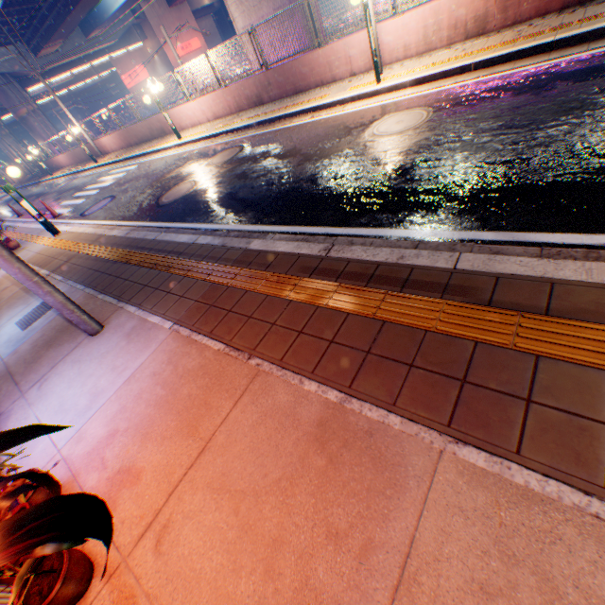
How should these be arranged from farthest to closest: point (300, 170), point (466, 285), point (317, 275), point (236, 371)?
point (300, 170) > point (317, 275) > point (236, 371) > point (466, 285)

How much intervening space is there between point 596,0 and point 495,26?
1.81 meters

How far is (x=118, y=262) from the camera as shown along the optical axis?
5840 millimetres

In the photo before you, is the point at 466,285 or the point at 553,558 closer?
the point at 553,558

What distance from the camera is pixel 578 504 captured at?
1405 mm

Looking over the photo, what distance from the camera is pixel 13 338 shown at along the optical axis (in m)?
5.11

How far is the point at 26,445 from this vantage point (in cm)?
310

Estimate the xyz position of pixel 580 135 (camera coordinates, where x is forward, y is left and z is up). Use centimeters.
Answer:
(369, -340, 204)

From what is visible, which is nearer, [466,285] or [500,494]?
[500,494]

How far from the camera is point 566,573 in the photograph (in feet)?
4.20

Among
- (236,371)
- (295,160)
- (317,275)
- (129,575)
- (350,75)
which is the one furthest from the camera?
(350,75)

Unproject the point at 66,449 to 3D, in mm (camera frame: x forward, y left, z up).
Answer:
(2854, 2225, -1387)

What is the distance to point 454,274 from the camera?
2623mm

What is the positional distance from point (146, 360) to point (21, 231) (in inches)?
555

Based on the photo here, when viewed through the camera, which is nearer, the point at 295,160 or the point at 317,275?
the point at 317,275

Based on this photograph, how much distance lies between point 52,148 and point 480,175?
41.0m

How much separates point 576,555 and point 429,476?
618 millimetres

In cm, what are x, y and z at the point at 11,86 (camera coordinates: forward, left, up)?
(2734, 2628, 1953)

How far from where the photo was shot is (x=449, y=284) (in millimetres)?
2570

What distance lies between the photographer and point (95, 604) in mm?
1849

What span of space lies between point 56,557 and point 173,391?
127 cm

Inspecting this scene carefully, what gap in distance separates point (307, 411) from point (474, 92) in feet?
22.8

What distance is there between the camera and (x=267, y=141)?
29.6 ft
